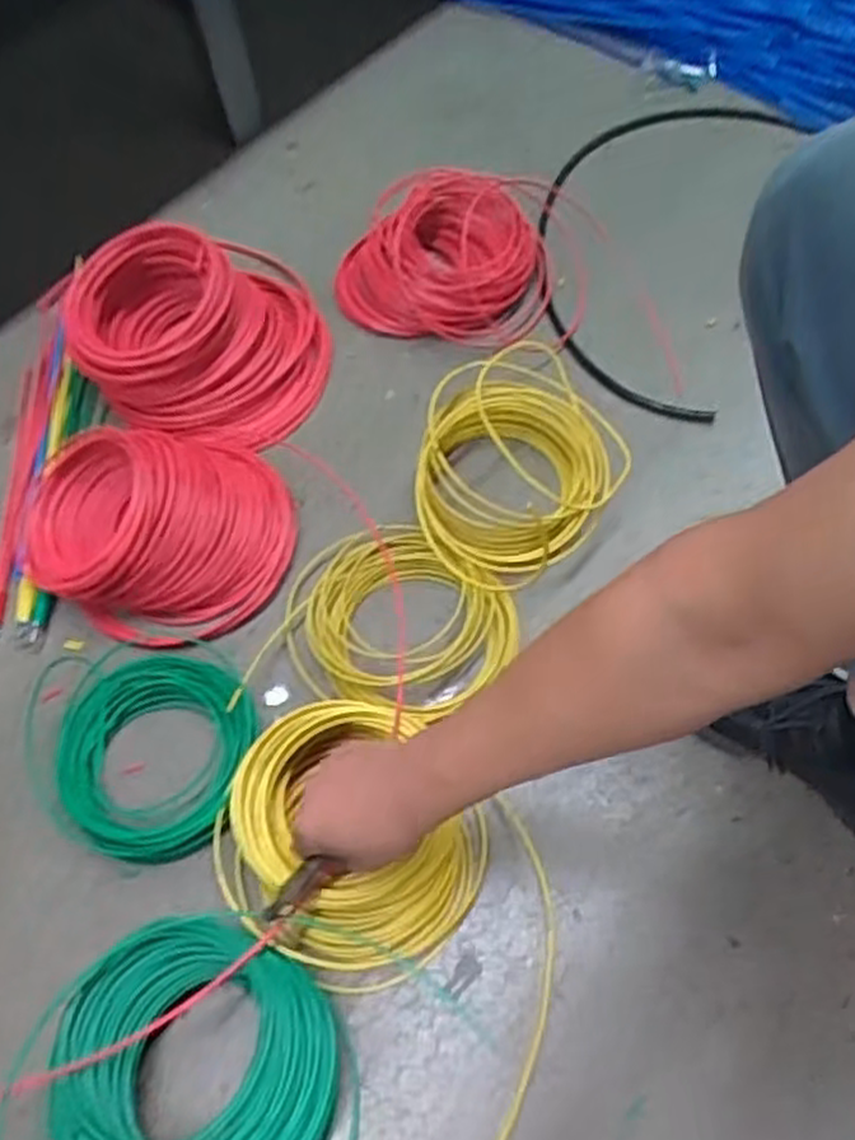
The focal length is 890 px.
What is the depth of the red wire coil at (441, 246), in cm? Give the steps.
Endpoints: (333, 279), (546, 277)
True span: about 24.2 cm
Span in pixels = sqrt((546 - 333)^2 + (279 - 277)^2) = 213 px
Distance = focal length * true span / span in pixels = 890 * 24.2 / 213 = 101.1 cm
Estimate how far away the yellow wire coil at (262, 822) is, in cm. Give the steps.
Endpoints: (214, 839), (489, 839)
True span: about 22.4 cm
Span in pixels = 489 - 214 = 275 px
Distance = focal length * true span / span in pixels = 890 * 22.4 / 275 = 72.5 cm
